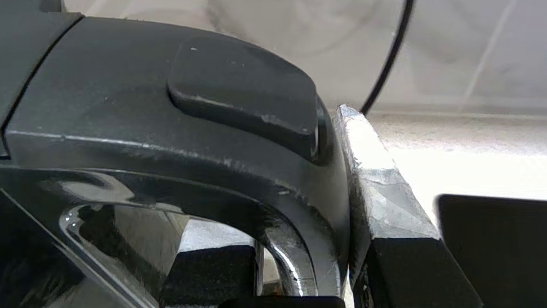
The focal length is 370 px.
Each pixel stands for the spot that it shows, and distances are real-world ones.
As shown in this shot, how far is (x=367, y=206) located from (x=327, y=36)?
0.26 meters

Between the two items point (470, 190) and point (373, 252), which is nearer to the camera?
point (373, 252)

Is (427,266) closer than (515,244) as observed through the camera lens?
Yes

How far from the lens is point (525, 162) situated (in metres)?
0.39

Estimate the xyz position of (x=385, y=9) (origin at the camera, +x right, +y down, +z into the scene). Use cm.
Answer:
(9.1, -11.8, 29.8)

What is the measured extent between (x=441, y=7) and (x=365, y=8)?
0.06 m

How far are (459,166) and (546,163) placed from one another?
8.6cm

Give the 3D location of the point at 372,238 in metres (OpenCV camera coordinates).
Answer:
(0.022, 0.019, 0.082)

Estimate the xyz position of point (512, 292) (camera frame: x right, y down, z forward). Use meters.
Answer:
(0.200, 0.116, 0.312)

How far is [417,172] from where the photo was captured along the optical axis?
0.39 meters

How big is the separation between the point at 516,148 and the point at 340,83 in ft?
0.66

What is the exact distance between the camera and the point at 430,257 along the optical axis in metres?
0.08

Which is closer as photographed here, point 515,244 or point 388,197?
point 388,197

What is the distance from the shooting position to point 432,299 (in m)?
0.07

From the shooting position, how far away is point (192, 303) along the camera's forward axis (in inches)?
2.88

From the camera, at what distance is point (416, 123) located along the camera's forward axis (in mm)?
393

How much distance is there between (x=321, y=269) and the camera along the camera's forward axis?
0.09 m

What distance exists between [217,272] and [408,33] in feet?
0.97

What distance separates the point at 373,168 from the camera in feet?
0.32

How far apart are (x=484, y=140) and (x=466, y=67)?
95 millimetres

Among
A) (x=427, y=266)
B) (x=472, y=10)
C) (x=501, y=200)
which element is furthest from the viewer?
(x=501, y=200)

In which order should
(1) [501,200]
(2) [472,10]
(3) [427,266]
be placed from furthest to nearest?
(1) [501,200] → (2) [472,10] → (3) [427,266]

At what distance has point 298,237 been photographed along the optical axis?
0.270 feet
